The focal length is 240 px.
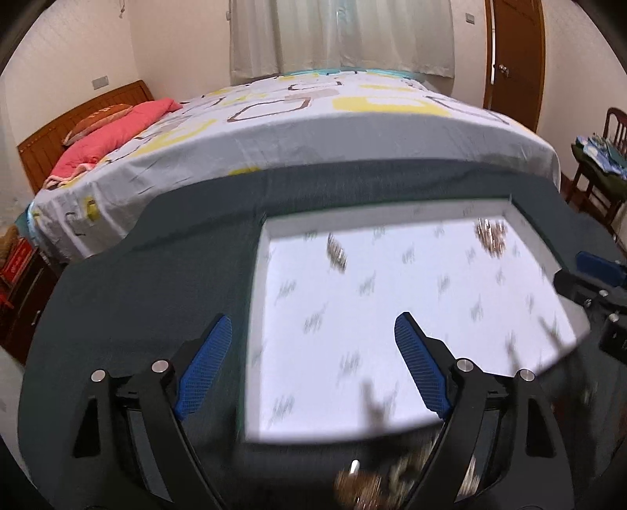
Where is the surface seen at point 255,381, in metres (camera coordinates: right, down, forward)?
(-0.043, 0.094, 0.156)

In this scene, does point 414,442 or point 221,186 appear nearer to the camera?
point 414,442

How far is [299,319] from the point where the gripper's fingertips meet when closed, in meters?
0.07

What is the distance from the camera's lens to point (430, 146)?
16.33 inches

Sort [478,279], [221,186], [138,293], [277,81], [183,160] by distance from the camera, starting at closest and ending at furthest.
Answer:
[478,279] < [138,293] < [221,186] < [183,160] < [277,81]

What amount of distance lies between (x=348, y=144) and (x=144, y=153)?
0.51 metres

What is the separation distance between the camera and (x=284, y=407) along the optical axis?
0.15 metres

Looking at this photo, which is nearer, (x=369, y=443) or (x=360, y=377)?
(x=369, y=443)

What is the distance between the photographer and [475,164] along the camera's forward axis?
400 mm

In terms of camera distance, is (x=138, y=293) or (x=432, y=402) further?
(x=138, y=293)

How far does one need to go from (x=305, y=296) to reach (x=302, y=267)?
3.5 cm

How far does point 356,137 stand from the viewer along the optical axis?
424mm

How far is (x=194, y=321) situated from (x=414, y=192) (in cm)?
34.1

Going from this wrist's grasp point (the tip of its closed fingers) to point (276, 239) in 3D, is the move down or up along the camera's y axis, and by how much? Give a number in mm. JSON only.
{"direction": "up", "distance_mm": 51}

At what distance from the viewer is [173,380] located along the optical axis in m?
0.07

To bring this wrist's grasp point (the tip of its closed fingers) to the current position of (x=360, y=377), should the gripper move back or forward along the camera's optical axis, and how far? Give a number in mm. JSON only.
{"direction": "forward", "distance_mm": 30}

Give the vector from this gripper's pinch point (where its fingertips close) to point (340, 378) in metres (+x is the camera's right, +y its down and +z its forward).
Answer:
(0.020, 0.058, 0.032)

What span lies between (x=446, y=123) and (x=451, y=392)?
503 millimetres

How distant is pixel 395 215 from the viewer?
0.26 meters

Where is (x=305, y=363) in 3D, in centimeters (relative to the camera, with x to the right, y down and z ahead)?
(-0.6, 8.5, 17.4)

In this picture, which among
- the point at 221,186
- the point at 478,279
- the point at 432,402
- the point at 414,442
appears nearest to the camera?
the point at 432,402

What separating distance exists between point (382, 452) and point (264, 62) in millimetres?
1975

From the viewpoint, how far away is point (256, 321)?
7.43 inches

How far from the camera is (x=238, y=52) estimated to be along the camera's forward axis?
4.086 ft

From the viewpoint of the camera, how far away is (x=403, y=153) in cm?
42.8

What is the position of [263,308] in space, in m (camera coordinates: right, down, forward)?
(-0.045, 0.049, 0.211)

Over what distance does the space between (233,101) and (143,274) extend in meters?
0.86
